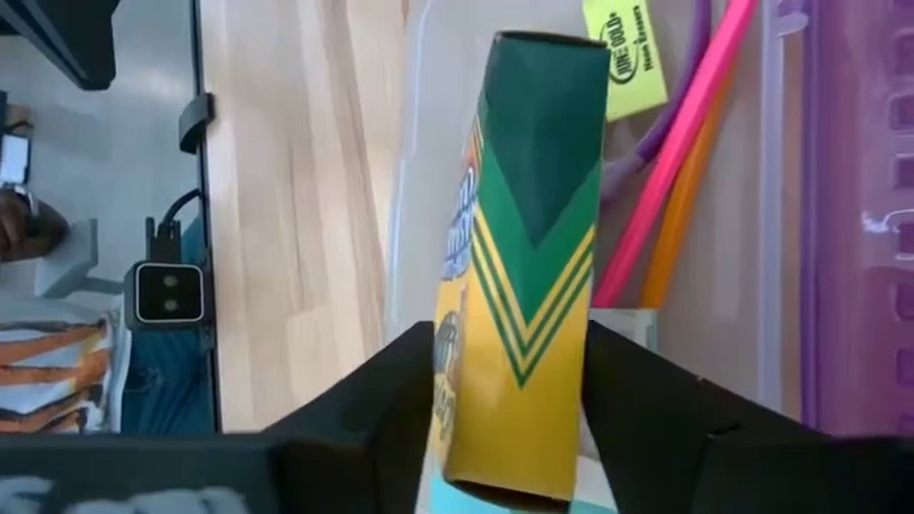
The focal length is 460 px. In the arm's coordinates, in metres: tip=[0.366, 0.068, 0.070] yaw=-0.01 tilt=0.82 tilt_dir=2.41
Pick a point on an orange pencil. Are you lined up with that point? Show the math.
Orange pencil: pixel (669, 257)
Where the gripper would land if lowered straight down: (615, 333)
Offset right in the image ≈ 0.021 m
Offset up in the image ≈ 0.025 m
Image right, in the arm's axes = (cos(yaw), sin(yaw)) = (cos(-0.01), sin(-0.01)) = (1.000, -0.010)
Image up, in the arm's axes = (-sin(yaw), cos(yaw)) = (0.010, 1.000)
Move = offset right × image right + offset up × image up = 0.021 × (1.000, -0.010) + 0.025 × (0.010, 1.000) = (0.021, 0.025) m
Target = tip + move = (0.366, 0.068) + (0.021, 0.025) = (0.387, 0.093) m
Length of the move = √(0.021² + 0.025²) = 0.033 m
Lined up (within 0.02 m)? 0.033 ≥ 0.02, so no
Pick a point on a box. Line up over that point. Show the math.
Box: pixel (521, 271)
Where the gripper would land if lowered straight down: (615, 333)
Offset right in the image ≈ 0.018 m, ignoring height (the point only appears left of the landing spot because of the viewpoint)
Offset up in the image ≈ 0.012 m
Image right, in the arm's axes = (cos(yaw), sin(yaw)) = (cos(-0.01), sin(-0.01)) = (1.000, -0.010)
Image up, in the arm's axes = (-sin(yaw), cos(yaw)) = (0.010, 1.000)
Move = offset right × image right + offset up × image up = 0.018 × (1.000, -0.010) + 0.012 × (0.010, 1.000) = (0.018, 0.012) m
Target = tip + move = (0.366, 0.068) + (0.018, 0.012) = (0.384, 0.080) m
Length of the move = √(0.018² + 0.012²) = 0.022 m
Lined up before moving (within 0.02 m)? 0.022 ≥ 0.02, so no
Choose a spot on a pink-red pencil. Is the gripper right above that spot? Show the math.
Pink-red pencil: pixel (683, 143)
Where the gripper would land if lowered straight down: (615, 333)
Offset right in the image ≈ 0.028 m
Offset up in the image ≈ 0.060 m
Image right, in the arm's axes = (cos(yaw), sin(yaw)) = (cos(-0.01), sin(-0.01)) = (1.000, -0.010)
Image up, in the arm's axes = (-sin(yaw), cos(yaw)) = (0.010, 1.000)
Move = offset right × image right + offset up × image up = 0.028 × (1.000, -0.010) + 0.060 × (0.010, 1.000) = (0.029, 0.060) m
Target = tip + move = (0.366, 0.068) + (0.029, 0.060) = (0.395, 0.128) m
Length of the move = √(0.029² + 0.060²) = 0.067 m
Lined up (within 0.02 m)? 0.067 ≥ 0.02, so no
